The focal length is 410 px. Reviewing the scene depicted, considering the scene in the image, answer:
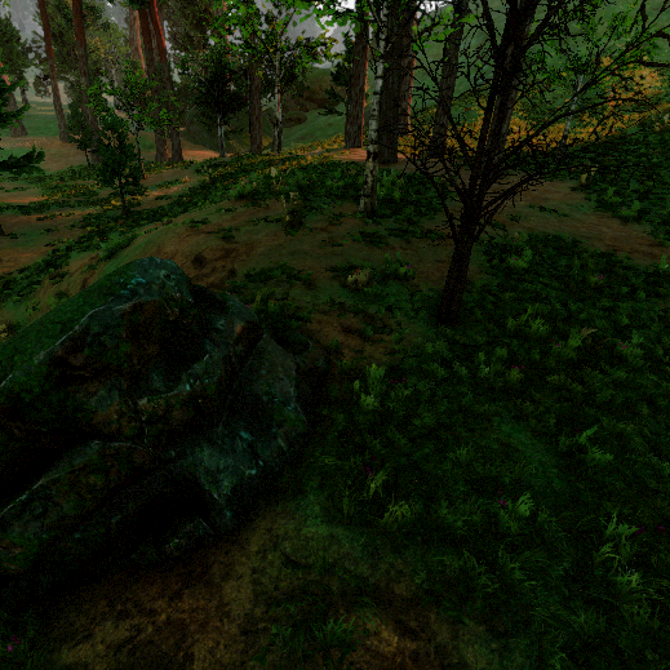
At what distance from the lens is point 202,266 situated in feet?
27.3

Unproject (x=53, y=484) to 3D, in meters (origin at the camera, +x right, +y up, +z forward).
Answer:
(-2.06, -1.10, 3.05)

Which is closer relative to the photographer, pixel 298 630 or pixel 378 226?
pixel 298 630

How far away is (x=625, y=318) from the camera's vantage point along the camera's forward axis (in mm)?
6076

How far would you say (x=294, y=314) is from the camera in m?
6.23

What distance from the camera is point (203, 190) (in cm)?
1885

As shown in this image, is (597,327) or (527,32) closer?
(597,327)

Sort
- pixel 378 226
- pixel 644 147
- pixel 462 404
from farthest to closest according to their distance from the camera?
pixel 644 147
pixel 378 226
pixel 462 404

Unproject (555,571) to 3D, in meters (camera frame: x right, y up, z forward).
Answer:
(1.68, -1.80, 3.00)

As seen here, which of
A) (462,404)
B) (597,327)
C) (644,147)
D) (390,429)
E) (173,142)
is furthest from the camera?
(173,142)

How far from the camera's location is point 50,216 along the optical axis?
1927cm

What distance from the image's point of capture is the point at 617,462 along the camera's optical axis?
12.8 feet

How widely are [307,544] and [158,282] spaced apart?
2530mm

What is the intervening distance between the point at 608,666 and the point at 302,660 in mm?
1991

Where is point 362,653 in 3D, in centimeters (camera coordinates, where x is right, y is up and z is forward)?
(18, -211, 263)

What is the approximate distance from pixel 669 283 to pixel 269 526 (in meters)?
8.22

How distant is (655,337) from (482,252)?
11.7ft

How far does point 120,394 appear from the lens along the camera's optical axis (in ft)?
10.5

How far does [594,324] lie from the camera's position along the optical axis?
6056 millimetres

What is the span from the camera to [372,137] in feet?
31.9

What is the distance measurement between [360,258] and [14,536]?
6452mm

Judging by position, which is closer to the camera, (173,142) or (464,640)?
(464,640)

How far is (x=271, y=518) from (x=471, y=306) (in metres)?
4.55
